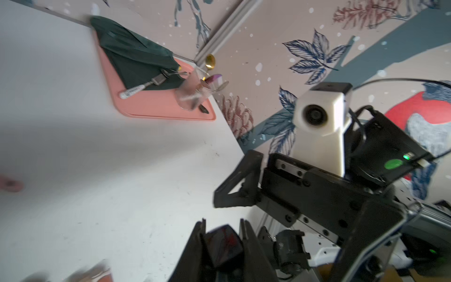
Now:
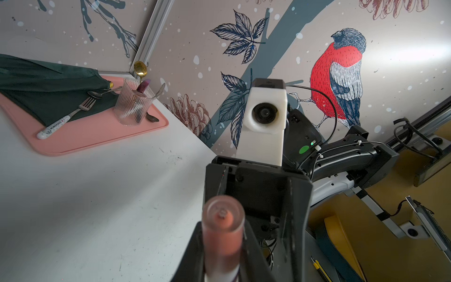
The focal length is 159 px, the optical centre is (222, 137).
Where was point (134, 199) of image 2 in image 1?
[174, 178]
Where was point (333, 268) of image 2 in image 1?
out of view
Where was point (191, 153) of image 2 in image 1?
[227, 153]
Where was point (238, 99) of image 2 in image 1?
[288, 118]
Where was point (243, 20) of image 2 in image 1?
[321, 41]
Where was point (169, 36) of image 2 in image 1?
[240, 38]
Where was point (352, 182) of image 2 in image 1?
[410, 260]
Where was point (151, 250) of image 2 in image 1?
[176, 231]
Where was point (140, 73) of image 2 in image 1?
[208, 66]
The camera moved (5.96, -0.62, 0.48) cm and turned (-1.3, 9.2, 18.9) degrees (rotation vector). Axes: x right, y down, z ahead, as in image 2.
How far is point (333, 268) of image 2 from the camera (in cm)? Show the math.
In image 1: out of view, so can't triangulate
Estimated depth ≈ 69.8 cm
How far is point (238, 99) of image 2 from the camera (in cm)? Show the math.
In image 1: (288, 118)
Lens distortion: small
Without the rotation = (288, 118) rotated by (1.3, -9.2, -18.9) degrees = (251, 100)
Parallax in x = 251 - 238 = 13 px
Pixels from centre = 251 - 222 = 29 px
Depth = (focal length * move right - pixels from centre * move ahead) / parallax = (159 * 5.96 - 29 * 0.48) / 13 = (947.64 - 13.92) / 13 = 933.72 / 13 = 71.8 cm
